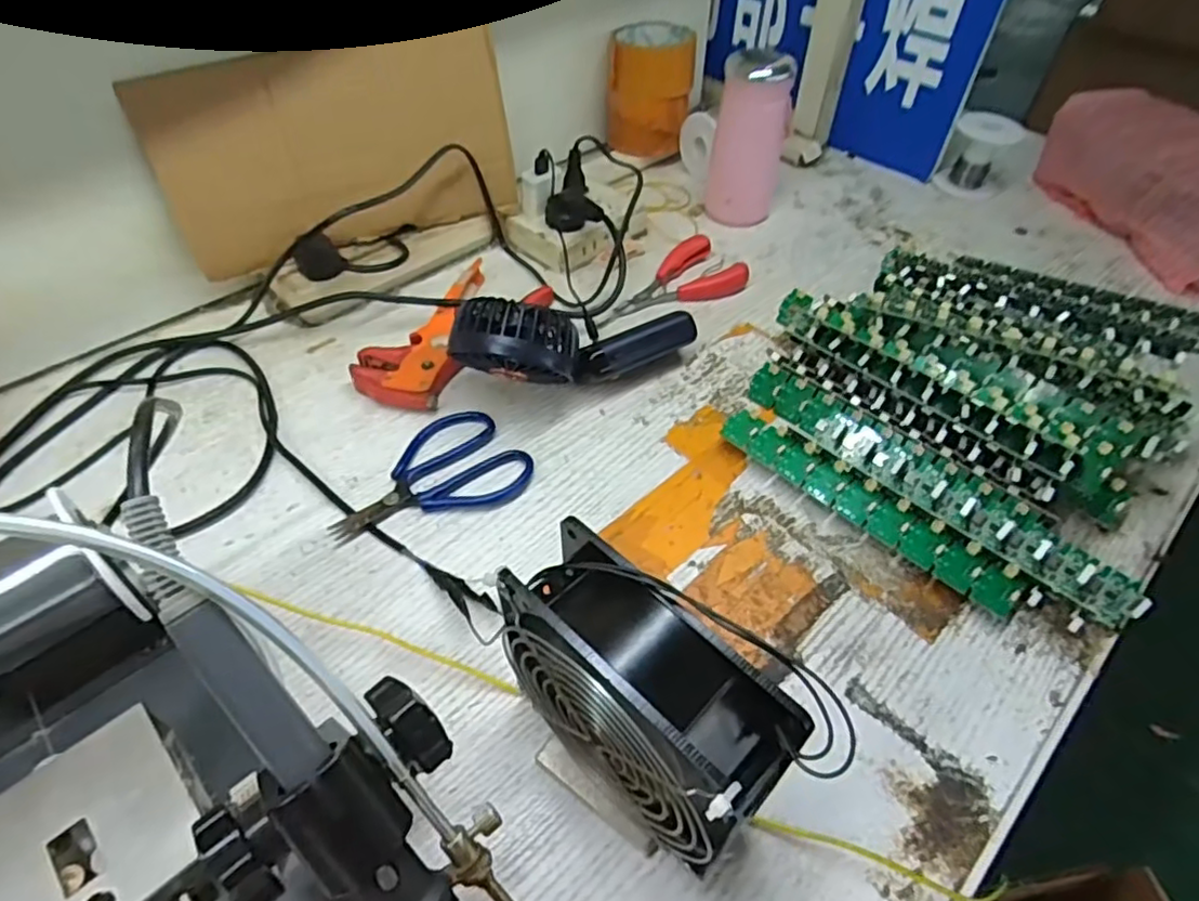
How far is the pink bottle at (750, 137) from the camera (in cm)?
64.9
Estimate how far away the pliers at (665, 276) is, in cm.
59.1
